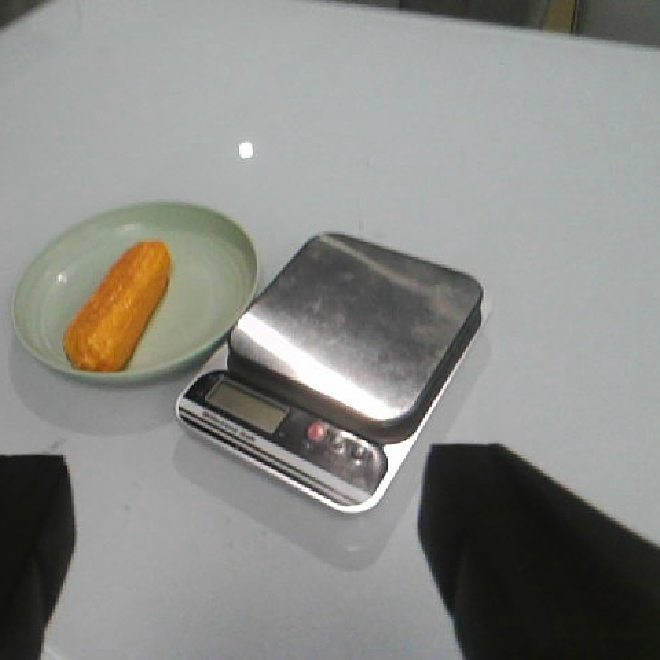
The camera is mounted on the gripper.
### With the gripper at the image centre, which of its sides is less likely to bump the corn, right or left?
right

### Suppose I mirror this picture across its vertical axis. Would the corn then appear on the left or right?
right

### If you covered the left half of this photo with your hand, would most of the plate at (212, 285) still be visible?
no

